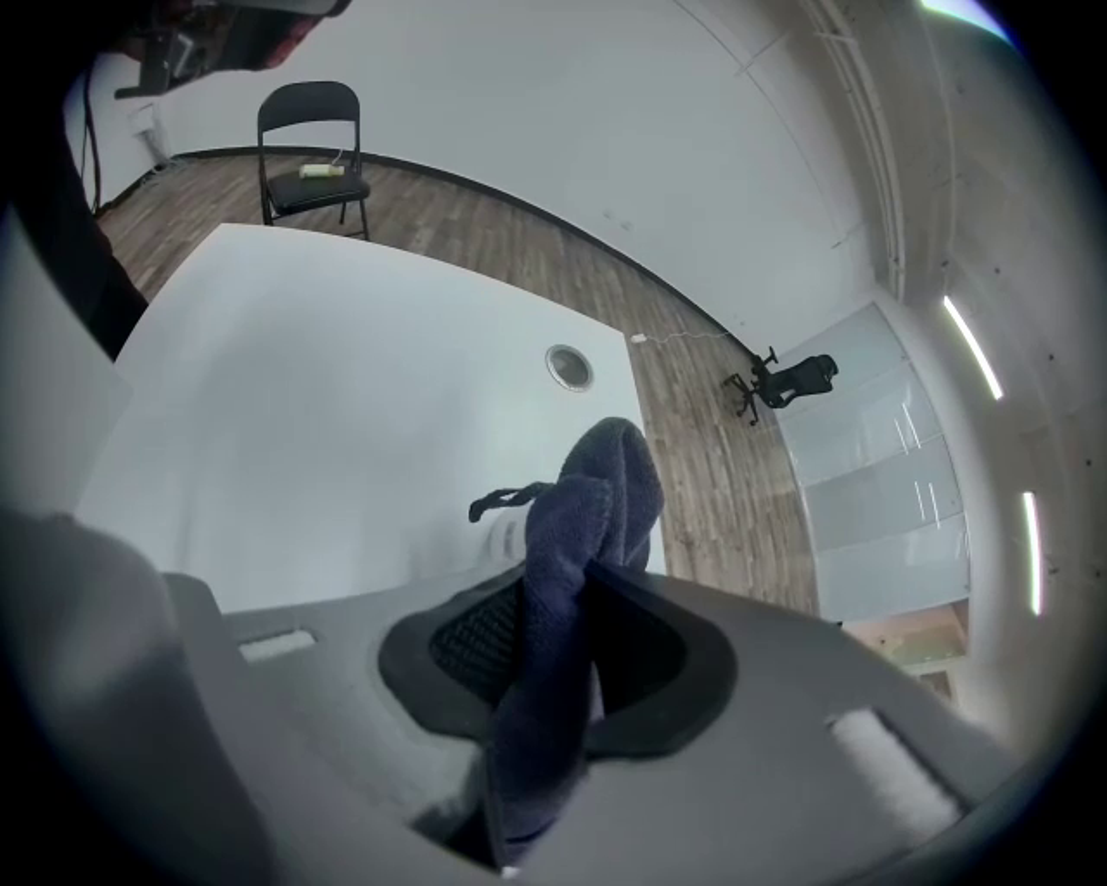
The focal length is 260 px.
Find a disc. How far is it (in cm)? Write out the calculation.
Position in the image: (569, 367)
Endpoints: (550, 347), (589, 386)
Span in pixels = √((589 − 550)² + (386 − 347)²) = 55 px
Real span ≈ 6.4 cm
Depth = focal length × real span / span in pixels = 260 × 6.4 / 55 = 30.3 cm
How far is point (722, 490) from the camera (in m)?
1.735
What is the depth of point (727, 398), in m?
2.389
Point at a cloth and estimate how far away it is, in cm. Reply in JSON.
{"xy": [609, 471], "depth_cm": 11.2}
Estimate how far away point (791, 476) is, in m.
2.834
